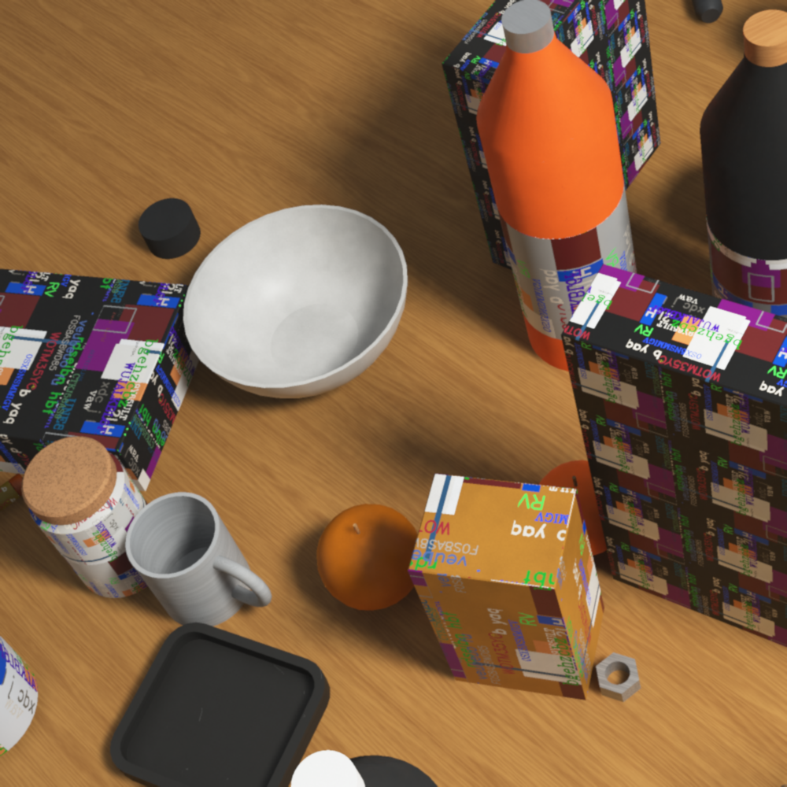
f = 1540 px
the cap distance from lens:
129.9cm.
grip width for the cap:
4.6cm.
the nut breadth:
2.5cm.
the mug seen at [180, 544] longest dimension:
10.0cm.
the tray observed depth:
105.3cm.
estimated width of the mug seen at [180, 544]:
6.5cm.
